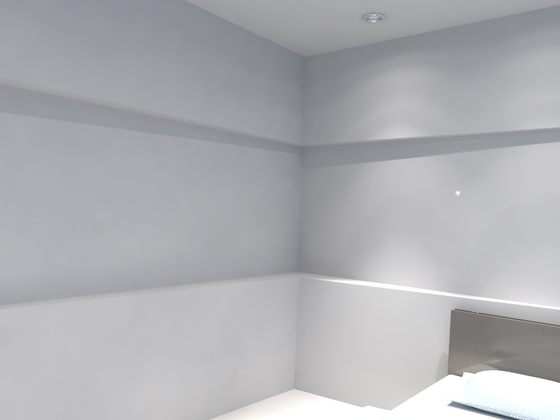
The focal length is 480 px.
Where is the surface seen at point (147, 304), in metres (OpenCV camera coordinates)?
(-0.80, 0.57, 2.91)

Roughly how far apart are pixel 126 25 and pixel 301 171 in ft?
6.48

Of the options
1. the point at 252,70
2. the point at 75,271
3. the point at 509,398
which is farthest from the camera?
the point at 252,70

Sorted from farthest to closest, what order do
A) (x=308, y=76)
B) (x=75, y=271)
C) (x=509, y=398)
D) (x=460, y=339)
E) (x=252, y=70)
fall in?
1. (x=308, y=76)
2. (x=252, y=70)
3. (x=460, y=339)
4. (x=75, y=271)
5. (x=509, y=398)

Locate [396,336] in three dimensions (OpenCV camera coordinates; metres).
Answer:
(0.83, 0.90, 3.45)

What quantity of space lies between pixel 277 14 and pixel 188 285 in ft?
6.32

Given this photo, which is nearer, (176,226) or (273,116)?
(176,226)

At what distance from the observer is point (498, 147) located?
322 cm

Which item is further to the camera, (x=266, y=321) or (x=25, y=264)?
(x=266, y=321)

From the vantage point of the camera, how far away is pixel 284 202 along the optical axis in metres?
4.11

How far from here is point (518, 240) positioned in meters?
3.12

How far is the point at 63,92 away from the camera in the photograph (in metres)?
2.54

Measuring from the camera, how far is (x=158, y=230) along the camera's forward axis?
10.3 feet

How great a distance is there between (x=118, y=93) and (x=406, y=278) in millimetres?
2357

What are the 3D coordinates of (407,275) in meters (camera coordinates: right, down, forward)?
(0.95, 0.49, 3.61)

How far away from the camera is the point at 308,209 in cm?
422

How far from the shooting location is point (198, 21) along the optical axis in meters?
3.19

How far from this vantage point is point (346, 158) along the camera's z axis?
3.97 meters

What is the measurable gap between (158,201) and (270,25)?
58.8 inches

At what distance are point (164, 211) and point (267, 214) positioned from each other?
102 centimetres

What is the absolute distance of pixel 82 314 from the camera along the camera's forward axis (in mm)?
2620

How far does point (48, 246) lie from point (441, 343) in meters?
2.53
